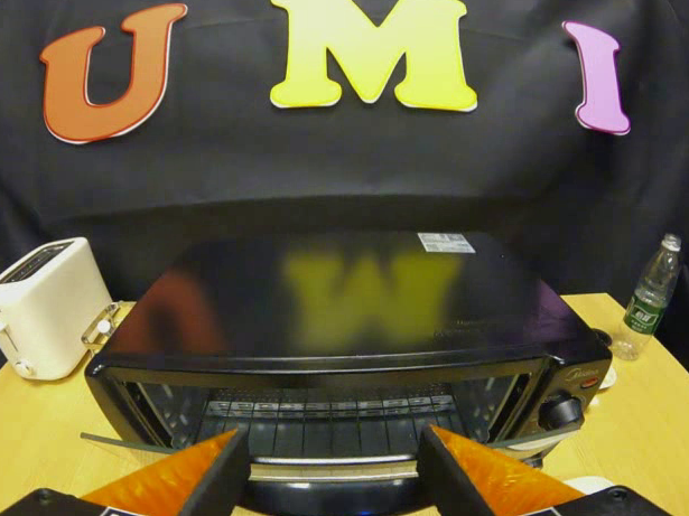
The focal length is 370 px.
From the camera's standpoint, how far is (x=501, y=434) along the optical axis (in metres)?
0.202

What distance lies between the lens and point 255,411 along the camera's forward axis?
292 millimetres

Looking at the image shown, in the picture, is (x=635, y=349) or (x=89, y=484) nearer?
(x=89, y=484)

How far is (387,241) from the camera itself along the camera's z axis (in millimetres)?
310

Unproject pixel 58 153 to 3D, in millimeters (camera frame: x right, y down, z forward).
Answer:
(-496, -228, 454)

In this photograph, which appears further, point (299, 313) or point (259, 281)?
point (259, 281)

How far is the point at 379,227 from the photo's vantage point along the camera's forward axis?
565 mm

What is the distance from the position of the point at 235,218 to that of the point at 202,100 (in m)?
0.226

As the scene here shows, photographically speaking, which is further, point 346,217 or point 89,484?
point 346,217

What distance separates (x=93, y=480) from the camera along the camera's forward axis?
0.723 ft

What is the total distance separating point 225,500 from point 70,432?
0.348m

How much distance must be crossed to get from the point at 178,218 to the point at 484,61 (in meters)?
0.591

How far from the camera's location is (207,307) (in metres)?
0.213

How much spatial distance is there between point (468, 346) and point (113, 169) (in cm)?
58.5

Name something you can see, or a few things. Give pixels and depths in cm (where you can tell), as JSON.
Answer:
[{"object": "wooden table", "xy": [670, 444]}, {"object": "electric oven", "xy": [344, 354], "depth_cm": 17.2}]

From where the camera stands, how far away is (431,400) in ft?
0.985

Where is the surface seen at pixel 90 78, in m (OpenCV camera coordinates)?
(-0.426, -0.367, 0.419)

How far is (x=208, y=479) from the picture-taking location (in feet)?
0.292
